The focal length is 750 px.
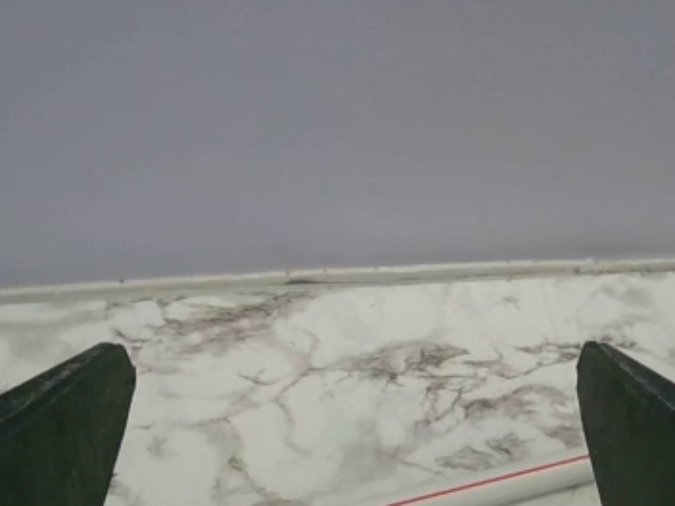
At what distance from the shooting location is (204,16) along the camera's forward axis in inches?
18.63

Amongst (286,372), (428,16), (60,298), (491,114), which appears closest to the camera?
(428,16)

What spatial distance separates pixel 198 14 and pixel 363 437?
31.9cm

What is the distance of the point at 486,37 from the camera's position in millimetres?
490

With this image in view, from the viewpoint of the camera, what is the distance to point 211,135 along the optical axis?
54.9 cm

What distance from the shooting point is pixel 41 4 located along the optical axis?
46.6 centimetres

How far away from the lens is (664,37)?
0.49 meters

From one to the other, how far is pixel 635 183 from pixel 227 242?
1.121 ft

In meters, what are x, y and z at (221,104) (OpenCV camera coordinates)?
(-0.079, -0.103, 0.527)

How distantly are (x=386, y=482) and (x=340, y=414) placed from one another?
0.06m

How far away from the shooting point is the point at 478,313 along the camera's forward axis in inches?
25.01

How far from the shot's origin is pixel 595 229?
0.65 m

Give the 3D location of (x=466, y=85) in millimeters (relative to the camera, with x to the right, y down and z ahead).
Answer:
(91, -117, 521)

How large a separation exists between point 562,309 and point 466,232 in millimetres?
106

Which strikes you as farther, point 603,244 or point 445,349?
point 603,244

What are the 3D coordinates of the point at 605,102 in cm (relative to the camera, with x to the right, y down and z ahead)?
(19.5, -11.0, 53.6)

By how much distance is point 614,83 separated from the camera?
1.711 feet

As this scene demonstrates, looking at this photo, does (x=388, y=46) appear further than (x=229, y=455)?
No

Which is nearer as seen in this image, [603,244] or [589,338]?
[589,338]

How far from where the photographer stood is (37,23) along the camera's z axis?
475mm

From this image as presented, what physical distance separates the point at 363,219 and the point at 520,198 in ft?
0.43

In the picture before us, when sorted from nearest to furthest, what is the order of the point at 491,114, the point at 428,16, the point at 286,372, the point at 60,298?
the point at 428,16, the point at 491,114, the point at 286,372, the point at 60,298

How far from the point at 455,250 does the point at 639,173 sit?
16.6 cm
